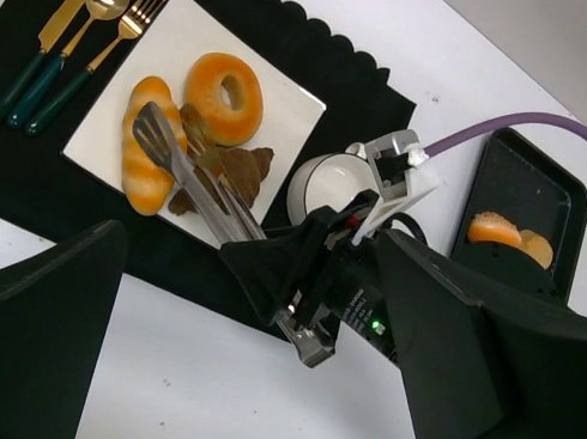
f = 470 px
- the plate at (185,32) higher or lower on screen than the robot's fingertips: higher
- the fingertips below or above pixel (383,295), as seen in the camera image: above
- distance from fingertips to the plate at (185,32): 397 millimeters
